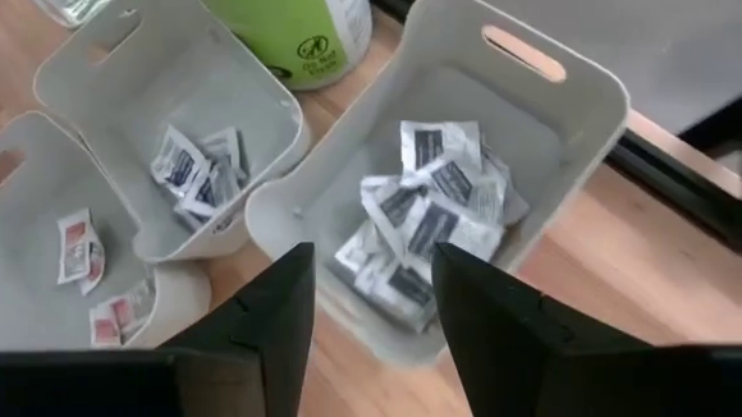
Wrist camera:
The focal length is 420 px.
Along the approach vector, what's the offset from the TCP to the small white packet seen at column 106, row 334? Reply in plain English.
The small white packet seen at column 106, row 334 lies ahead of the gripper tips, along the gripper axis, by 167 mm.
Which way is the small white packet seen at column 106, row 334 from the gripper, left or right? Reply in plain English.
To bring the tool in line with the small white packet seen at column 106, row 334, nudge it left.
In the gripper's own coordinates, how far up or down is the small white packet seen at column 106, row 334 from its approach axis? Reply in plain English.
The up/down offset of the small white packet seen at column 106, row 334 from the tool axis, in the tool frame, is 169 mm down.
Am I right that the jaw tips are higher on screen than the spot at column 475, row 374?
Yes.
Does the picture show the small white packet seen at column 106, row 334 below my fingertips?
Yes.
